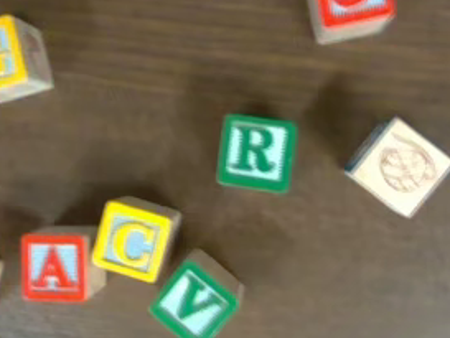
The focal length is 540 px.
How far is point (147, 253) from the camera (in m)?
0.237
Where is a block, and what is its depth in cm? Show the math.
Position in the image: (401, 167)
Opposite edges: (367, 141), (432, 192)
Span in the image = √((432 - 367)² + (192 - 141)²) = 83 px
Real span ≈ 3.4 cm
Depth = focal length · real span / span in the image = 540 · 3.4 / 83 = 22.1 cm
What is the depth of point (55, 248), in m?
0.241
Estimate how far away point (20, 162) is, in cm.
27.2
